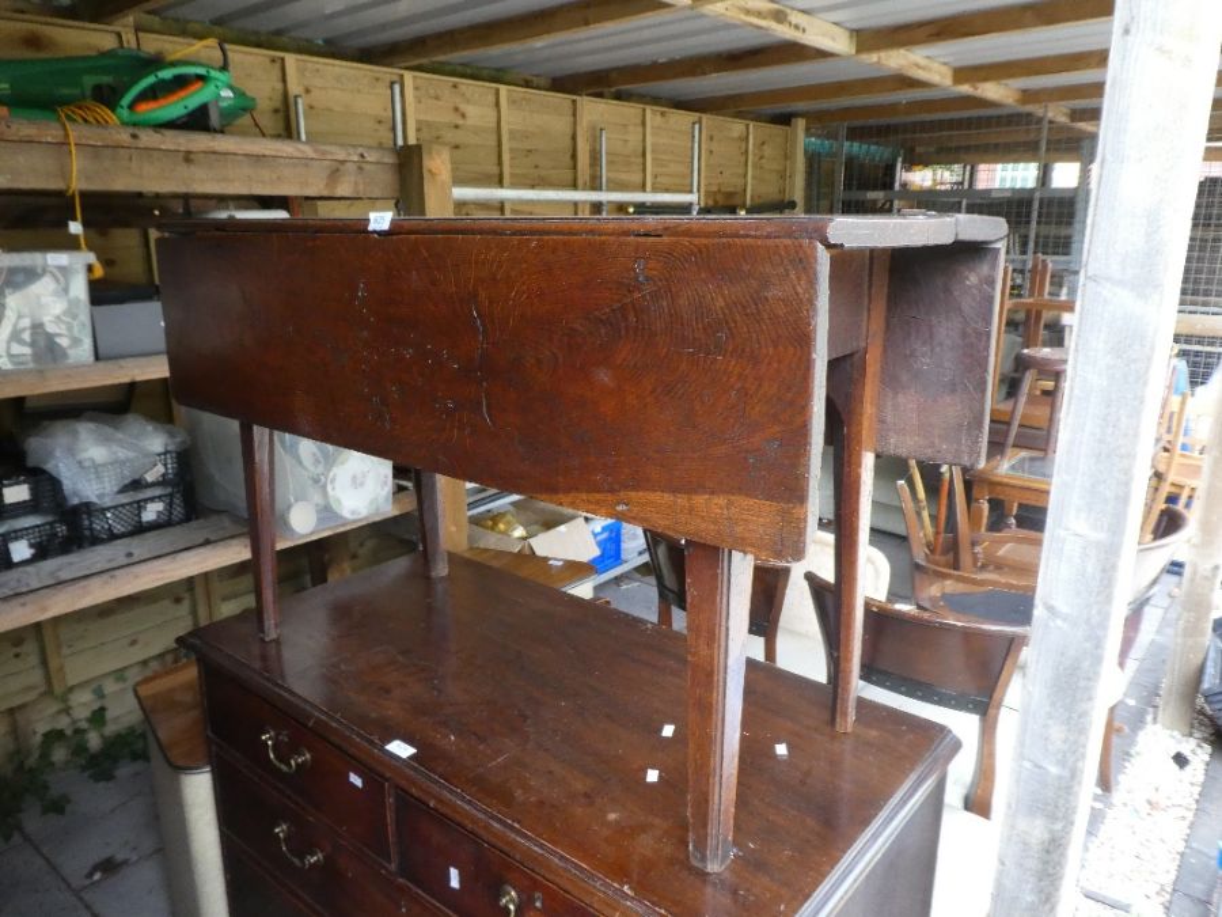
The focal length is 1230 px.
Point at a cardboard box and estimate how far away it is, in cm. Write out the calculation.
Pixel: (542, 533)
Edge pixels: (467, 527), (592, 537)
Apparent span = √((592 − 467)² + (537 − 527)²) = 125 px
Physical span ≈ 37.3 cm
Distance from the camera = focal length × physical span ÷ apparent span = 1230 × 37.3 ÷ 125 = 367.0 cm
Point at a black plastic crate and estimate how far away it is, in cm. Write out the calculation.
Pixel: (133, 514)
Edge pixels: (76, 527), (192, 500)
Apparent span = √((192 − 76)² + (527 − 500)²) = 119 px
Physical span ≈ 24.5 cm
Distance from the camera = focal length × physical span ÷ apparent span = 1230 × 24.5 ÷ 119 = 253.2 cm
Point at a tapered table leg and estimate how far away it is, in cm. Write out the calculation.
Pixel: (716, 696)
Edge pixels: (710, 870), (718, 549)
Apparent span = √((718 − 710)² + (870 − 549)²) = 321 px
Physical span ≈ 37.1 cm
Distance from the camera = focal length × physical span ÷ apparent span = 1230 × 37.1 ÷ 321 = 142.2 cm
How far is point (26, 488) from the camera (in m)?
2.399
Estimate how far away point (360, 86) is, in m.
3.646
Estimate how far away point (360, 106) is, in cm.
365.6
